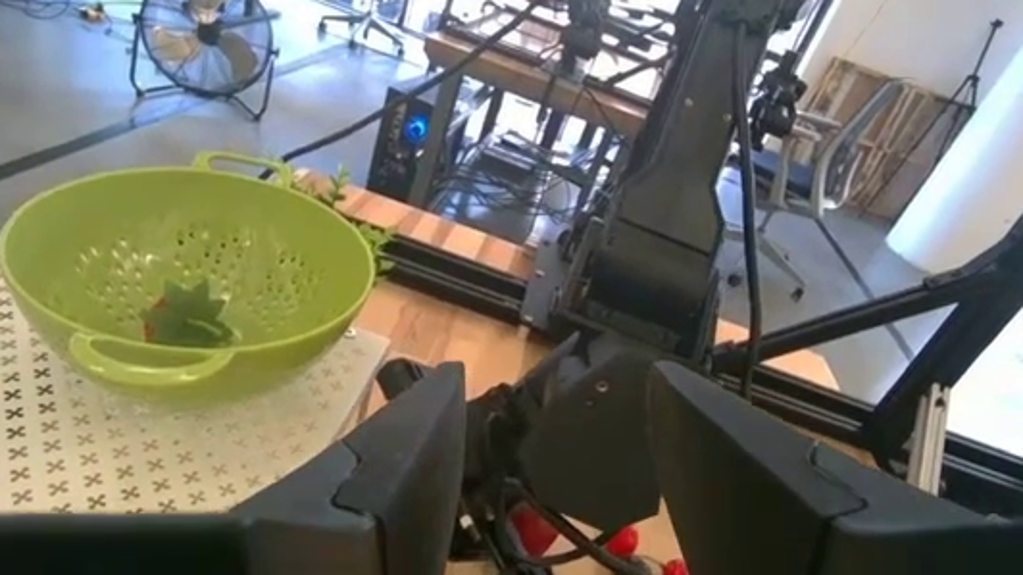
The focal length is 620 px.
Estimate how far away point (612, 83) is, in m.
1.91
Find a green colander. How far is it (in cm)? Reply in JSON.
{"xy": [131, 233], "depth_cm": 31.5}
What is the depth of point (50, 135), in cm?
239.3
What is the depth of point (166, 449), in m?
0.27
